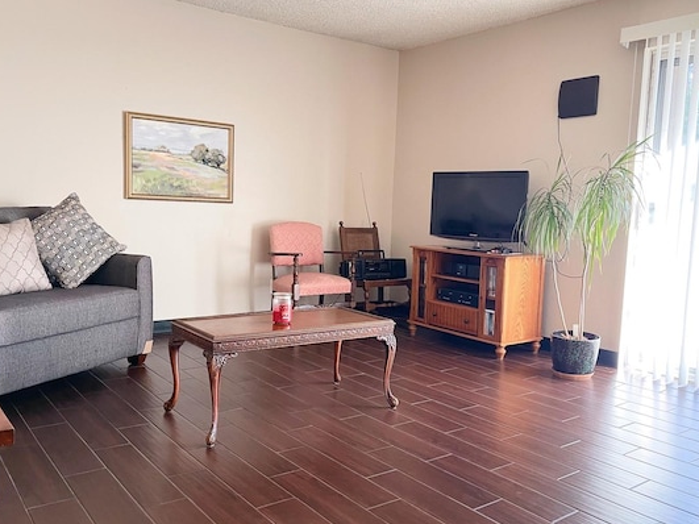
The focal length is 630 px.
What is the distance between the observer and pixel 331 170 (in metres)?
5.94

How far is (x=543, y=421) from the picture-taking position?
3192mm

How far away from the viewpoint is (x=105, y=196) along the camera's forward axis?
4763mm

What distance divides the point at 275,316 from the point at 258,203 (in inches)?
100

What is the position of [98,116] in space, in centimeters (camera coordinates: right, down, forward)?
(-184, -106, 470)

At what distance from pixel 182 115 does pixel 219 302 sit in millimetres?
1551

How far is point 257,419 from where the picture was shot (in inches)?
124

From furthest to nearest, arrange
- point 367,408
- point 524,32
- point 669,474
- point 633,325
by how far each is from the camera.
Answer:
point 524,32 → point 633,325 → point 367,408 → point 669,474

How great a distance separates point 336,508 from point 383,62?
490cm

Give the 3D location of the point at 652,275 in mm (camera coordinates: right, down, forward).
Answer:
(2003, 92, 4088)

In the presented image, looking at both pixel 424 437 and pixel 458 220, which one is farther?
pixel 458 220

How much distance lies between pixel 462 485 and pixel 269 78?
4.08 m

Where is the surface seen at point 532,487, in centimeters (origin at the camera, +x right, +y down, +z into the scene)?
(71, 88, 240)

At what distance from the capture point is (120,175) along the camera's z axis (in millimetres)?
4813

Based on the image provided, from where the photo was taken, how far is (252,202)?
5490 millimetres

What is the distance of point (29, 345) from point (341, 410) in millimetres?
1627

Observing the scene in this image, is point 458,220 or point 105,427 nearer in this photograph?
point 105,427

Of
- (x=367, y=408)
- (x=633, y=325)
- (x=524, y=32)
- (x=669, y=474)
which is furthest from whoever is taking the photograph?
(x=524, y=32)

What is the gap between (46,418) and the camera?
3079 millimetres

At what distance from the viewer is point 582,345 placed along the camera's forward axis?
13.2 feet

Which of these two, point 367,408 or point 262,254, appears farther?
point 262,254

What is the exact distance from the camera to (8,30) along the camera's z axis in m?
4.32

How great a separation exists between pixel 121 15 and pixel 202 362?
8.65ft
